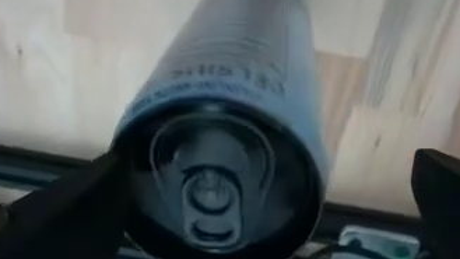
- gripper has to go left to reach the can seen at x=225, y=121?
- Yes.
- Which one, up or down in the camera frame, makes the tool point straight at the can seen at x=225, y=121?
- Up.
